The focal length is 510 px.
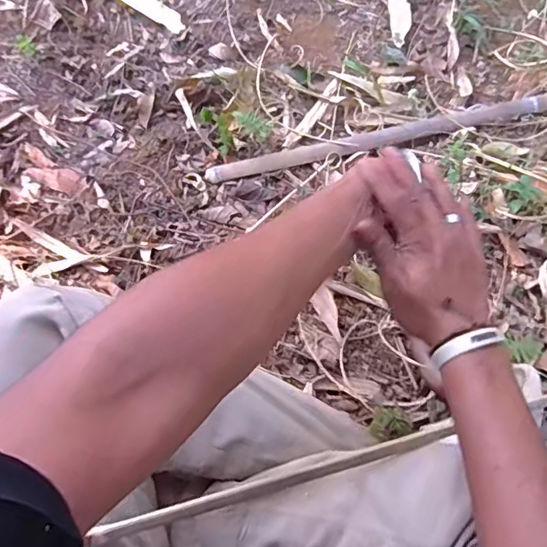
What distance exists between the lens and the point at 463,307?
0.41 meters

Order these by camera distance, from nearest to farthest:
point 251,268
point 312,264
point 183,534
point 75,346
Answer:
point 75,346 → point 251,268 → point 312,264 → point 183,534

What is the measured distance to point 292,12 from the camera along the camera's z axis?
0.91 m

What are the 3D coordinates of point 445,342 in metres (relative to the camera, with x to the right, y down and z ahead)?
(0.133, 0.052, 0.400)

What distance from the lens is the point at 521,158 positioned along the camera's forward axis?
0.75 metres

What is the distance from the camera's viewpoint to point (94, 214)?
30.56 inches

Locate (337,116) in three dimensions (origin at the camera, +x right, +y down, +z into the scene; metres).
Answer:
(0.105, -0.258, 0.814)

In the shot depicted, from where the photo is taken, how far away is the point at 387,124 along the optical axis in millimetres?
803

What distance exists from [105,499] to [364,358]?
0.46 metres

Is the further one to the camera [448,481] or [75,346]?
[448,481]

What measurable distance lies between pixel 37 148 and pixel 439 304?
2.321 feet

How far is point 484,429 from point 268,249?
195 mm

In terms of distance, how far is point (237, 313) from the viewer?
1.017 feet

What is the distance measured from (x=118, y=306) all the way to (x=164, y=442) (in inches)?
2.96

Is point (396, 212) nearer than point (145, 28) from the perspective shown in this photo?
Yes

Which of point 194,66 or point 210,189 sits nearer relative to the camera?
point 210,189

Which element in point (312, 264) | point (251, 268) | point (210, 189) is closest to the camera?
point (251, 268)

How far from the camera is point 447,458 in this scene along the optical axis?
0.46m

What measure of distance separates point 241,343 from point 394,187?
0.20 metres

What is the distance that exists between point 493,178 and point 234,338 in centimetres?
58.5

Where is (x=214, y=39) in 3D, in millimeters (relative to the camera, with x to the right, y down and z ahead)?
(-109, -434, 911)

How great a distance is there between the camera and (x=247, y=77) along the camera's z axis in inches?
32.57

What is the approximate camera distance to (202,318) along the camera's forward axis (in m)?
0.30
